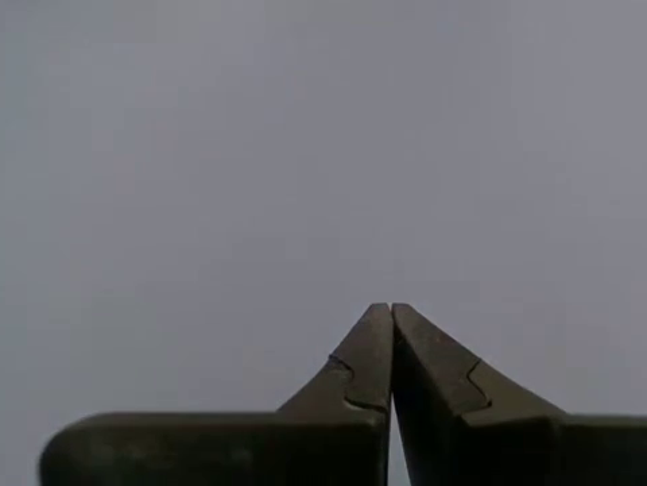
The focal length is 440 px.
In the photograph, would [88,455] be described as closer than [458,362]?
Yes

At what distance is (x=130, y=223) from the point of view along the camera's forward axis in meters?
0.201

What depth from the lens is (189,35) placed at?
0.797ft

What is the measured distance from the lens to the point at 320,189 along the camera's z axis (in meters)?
0.200

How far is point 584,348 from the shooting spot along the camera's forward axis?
0.537 ft

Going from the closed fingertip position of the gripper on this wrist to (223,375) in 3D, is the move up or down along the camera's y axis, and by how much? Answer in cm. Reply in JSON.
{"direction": "down", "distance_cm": 3.2}

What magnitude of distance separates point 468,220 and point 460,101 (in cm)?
6.4

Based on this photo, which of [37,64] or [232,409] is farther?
[37,64]

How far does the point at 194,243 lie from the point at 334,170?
0.230ft

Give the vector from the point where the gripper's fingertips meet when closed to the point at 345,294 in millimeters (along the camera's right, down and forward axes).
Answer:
(-8, 2, 71)

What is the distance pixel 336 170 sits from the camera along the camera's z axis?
20.3cm

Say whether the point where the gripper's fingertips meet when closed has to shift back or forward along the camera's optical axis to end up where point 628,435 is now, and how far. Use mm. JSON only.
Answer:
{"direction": "back", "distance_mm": 75}

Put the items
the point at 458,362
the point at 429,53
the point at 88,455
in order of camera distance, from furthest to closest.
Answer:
1. the point at 429,53
2. the point at 458,362
3. the point at 88,455

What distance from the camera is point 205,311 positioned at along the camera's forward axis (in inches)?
7.18

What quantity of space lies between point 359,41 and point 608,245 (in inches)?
6.21

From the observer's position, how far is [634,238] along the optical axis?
17.8cm

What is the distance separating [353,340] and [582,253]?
0.142m

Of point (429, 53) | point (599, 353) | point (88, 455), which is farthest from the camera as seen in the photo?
point (429, 53)

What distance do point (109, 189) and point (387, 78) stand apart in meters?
0.144

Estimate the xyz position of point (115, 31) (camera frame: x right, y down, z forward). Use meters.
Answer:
(-0.114, -0.116, 0.248)

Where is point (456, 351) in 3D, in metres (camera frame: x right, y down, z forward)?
(0.024, 0.019, 0.076)

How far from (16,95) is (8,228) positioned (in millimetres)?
78

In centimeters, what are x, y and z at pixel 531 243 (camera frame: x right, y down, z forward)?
(8.9, 0.0, 18.1)

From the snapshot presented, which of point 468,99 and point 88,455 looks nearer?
point 88,455

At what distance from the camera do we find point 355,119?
0.213 meters

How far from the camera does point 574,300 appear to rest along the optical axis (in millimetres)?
171

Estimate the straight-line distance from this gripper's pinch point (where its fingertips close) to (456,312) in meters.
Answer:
0.074
